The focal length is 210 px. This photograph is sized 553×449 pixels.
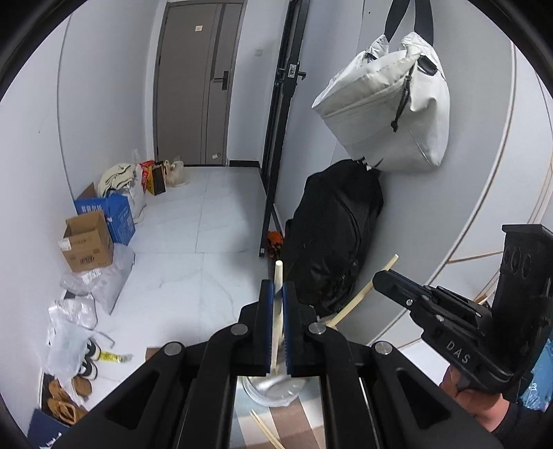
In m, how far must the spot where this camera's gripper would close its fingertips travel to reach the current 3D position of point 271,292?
0.02

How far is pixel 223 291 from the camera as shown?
3.330 feet

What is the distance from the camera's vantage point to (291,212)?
122.0 cm

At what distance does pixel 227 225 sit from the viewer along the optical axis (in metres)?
1.45

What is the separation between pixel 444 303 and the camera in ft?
0.47

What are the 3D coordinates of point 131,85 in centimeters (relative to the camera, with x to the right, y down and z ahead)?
(-128.4, -133.5, 120.4)

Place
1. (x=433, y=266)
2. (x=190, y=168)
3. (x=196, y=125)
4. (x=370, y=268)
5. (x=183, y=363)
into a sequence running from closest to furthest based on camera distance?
(x=183, y=363)
(x=433, y=266)
(x=370, y=268)
(x=196, y=125)
(x=190, y=168)

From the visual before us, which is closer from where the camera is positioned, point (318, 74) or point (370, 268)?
point (370, 268)

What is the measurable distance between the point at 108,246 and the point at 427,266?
4.079 ft

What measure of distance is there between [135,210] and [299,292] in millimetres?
1285

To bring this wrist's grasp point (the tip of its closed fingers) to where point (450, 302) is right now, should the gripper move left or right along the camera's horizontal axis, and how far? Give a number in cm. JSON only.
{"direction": "right", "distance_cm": 15.8}

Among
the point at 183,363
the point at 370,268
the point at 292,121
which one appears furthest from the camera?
the point at 292,121

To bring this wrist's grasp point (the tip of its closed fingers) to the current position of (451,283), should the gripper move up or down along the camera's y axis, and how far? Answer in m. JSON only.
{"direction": "down", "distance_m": 0.082}

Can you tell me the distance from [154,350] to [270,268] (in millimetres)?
861

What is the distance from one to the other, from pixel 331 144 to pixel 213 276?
0.85 metres

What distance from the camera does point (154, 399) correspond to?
0.04 meters

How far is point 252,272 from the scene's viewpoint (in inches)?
44.99

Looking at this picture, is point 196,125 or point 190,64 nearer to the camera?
point 190,64

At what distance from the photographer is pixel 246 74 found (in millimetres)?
1718

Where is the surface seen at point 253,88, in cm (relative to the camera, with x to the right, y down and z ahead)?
(-23.9, -153.2, 183.3)

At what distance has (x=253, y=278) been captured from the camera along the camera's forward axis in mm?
1110

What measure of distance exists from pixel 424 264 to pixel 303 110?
0.94 meters

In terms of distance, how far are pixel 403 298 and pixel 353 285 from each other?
43.5 cm

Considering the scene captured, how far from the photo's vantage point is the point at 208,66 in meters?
1.58

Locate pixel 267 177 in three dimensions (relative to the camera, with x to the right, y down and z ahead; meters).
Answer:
(-0.086, -0.581, 2.057)

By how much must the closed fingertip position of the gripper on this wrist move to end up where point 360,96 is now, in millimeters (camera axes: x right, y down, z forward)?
(111, -217, 90)
